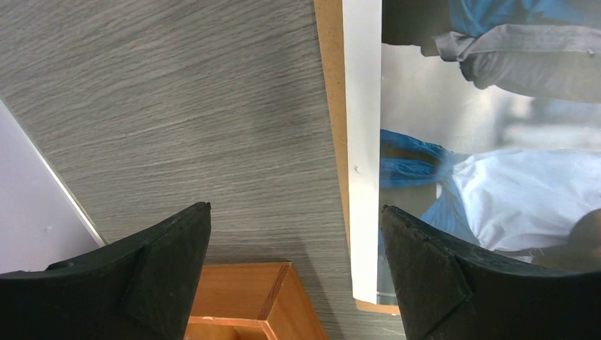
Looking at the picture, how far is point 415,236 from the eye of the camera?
105mm

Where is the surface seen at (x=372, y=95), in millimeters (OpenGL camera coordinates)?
(34, 35, -142)

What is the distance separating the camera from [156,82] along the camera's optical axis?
178mm

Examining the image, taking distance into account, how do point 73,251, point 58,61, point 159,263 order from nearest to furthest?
point 159,263 → point 58,61 → point 73,251

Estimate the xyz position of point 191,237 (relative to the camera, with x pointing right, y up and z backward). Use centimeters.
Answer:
(-4.4, -2.6, -12.3)

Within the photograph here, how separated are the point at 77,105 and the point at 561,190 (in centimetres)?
28.4

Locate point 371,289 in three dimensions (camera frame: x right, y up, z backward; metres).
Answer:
(0.048, -0.079, -0.207)

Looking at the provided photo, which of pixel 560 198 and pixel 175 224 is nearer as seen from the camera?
pixel 175 224

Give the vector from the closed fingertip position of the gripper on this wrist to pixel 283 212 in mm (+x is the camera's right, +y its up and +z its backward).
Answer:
(-9, -9, -50)

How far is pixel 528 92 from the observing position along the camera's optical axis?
123 mm

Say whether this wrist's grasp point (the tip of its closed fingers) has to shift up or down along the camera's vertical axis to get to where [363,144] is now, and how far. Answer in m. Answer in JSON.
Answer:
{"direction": "up", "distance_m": 0.032}

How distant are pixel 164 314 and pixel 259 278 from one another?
0.396 feet

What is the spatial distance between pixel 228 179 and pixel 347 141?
0.085 metres

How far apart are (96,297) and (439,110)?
0.458 feet

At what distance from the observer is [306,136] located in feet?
0.549

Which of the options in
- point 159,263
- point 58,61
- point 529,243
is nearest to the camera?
point 159,263

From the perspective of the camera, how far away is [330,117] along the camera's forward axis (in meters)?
0.155

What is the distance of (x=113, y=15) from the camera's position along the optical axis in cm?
16.5

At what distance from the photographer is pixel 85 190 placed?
0.250 meters

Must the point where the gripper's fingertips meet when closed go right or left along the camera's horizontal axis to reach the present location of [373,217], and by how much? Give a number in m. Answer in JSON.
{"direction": "right", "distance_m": 0.044}

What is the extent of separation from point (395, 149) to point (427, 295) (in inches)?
2.97

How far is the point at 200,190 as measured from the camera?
21.1 cm

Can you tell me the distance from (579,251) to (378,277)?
104 mm

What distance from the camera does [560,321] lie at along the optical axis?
0.169 ft

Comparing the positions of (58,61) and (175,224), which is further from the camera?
(58,61)

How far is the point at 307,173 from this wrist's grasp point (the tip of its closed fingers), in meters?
0.035
